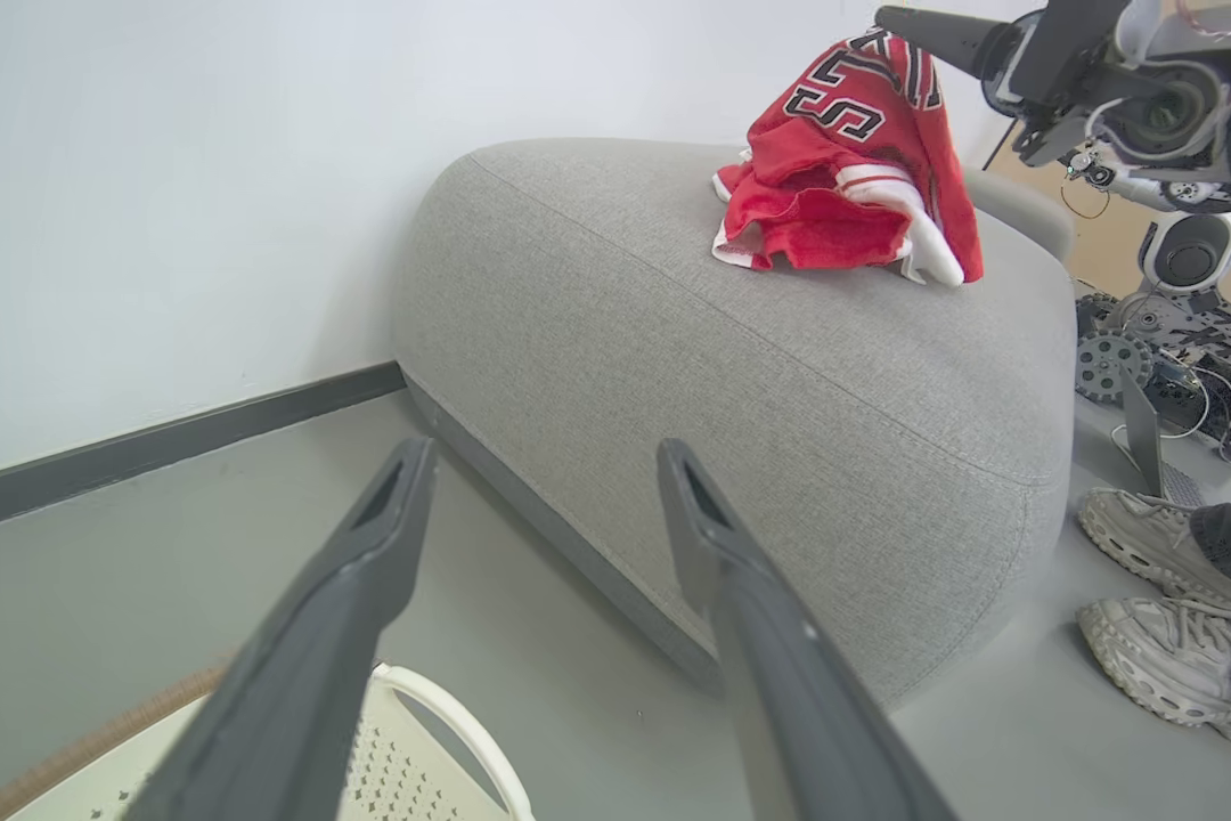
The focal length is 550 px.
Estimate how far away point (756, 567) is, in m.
0.079
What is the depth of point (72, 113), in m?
0.329
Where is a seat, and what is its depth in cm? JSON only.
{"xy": [722, 376], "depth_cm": 35.4}
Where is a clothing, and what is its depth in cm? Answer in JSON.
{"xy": [840, 171], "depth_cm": 36.2}
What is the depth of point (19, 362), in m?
0.392
